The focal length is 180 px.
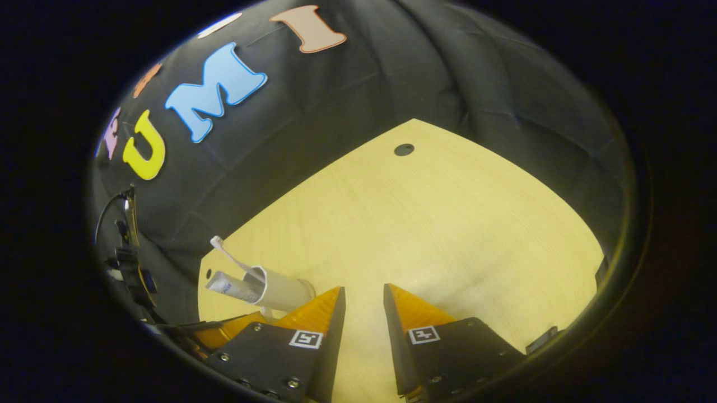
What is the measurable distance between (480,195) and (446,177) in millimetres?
84

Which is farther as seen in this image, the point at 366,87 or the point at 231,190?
the point at 231,190

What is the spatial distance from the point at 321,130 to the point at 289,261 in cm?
46.0

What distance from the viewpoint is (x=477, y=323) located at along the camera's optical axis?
6.5 centimetres

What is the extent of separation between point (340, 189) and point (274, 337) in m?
0.425

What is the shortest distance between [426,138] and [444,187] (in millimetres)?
219

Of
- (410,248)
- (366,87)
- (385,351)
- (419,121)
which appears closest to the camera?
(385,351)

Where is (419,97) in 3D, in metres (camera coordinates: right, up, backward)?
(0.236, 0.496, -0.500)

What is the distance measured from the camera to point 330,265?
332mm

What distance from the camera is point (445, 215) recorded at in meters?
0.282

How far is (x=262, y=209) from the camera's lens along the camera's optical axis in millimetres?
691

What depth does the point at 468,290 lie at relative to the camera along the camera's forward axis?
19.6cm

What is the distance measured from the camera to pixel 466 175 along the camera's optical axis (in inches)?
11.93

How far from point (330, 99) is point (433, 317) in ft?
2.044

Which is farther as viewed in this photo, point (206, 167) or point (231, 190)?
point (231, 190)

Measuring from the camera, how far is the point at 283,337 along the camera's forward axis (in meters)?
0.067

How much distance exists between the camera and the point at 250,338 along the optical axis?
2.37 inches

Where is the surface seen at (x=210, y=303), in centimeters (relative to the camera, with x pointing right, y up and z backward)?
(-52.0, -34.6, -44.1)

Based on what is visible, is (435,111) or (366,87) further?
(435,111)

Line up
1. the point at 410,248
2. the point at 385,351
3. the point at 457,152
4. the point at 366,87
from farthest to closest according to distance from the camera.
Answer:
1. the point at 366,87
2. the point at 457,152
3. the point at 410,248
4. the point at 385,351

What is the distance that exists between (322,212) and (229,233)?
61.2cm

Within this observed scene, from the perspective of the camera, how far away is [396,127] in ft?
1.787

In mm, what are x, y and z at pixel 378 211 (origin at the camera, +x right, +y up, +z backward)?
(48, 16, -357)
